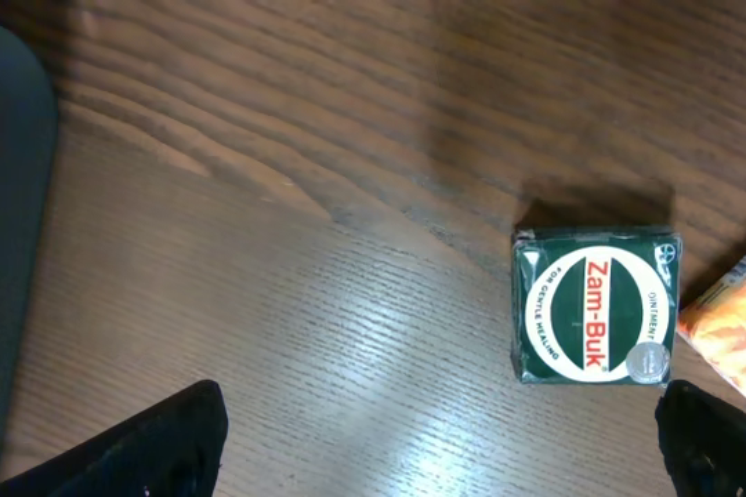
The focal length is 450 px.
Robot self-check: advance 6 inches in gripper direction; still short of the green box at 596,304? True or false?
False.
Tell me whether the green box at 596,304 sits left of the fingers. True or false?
False.
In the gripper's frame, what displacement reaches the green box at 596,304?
2.4 inches to the right, 0.9 inches down and 3.0 inches forward.
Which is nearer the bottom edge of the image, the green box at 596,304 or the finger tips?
The finger tips.
